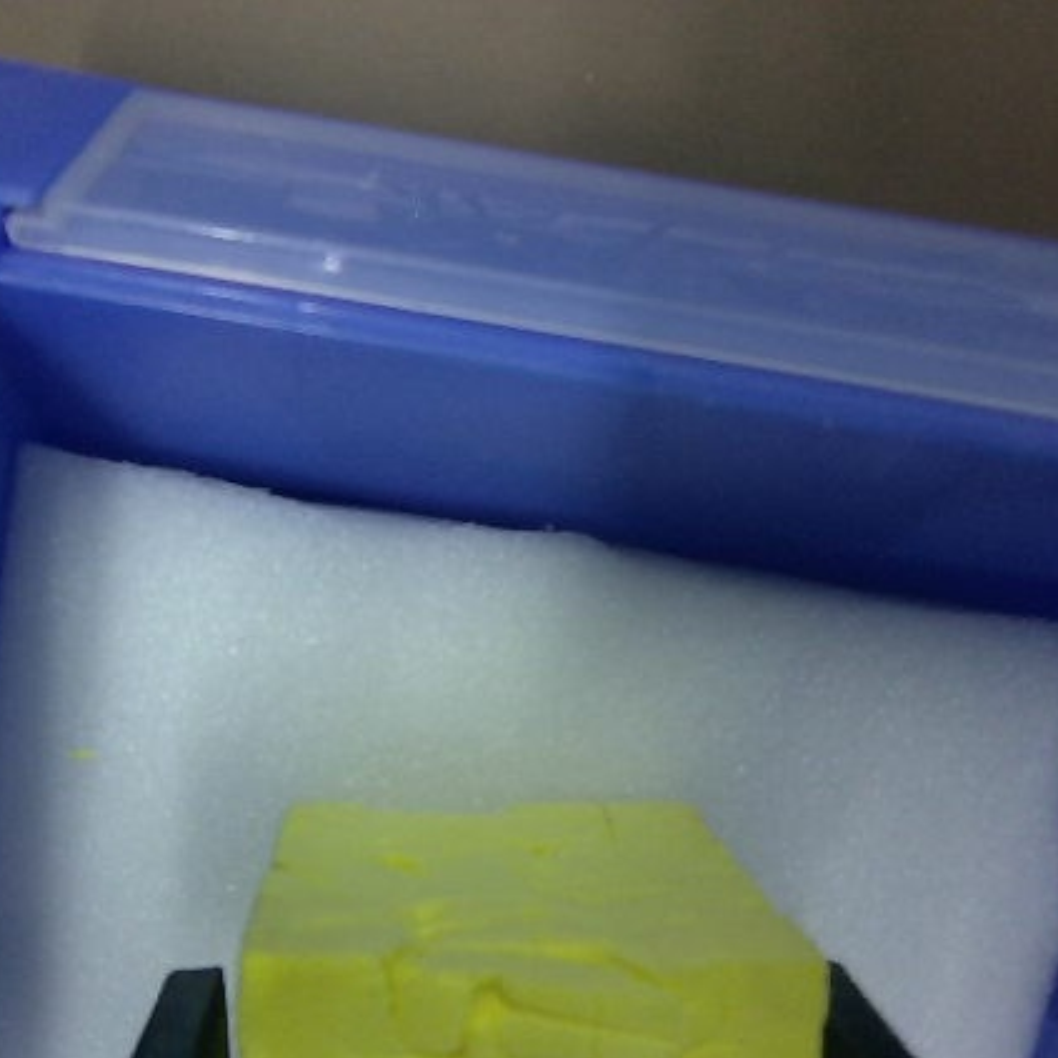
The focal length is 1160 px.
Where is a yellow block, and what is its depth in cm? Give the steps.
Location: (526, 996)
Edge pixels: (238, 1000), (826, 1000)
Size in the image = 826 - 238 = 588 px
Real size ~ 6.5 cm
Distance = focal length * real size / size in the image = 1160 * 6.5 / 588 = 12.8 cm
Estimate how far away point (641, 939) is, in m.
0.135
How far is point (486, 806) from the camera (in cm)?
18.8
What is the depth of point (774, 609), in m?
0.185
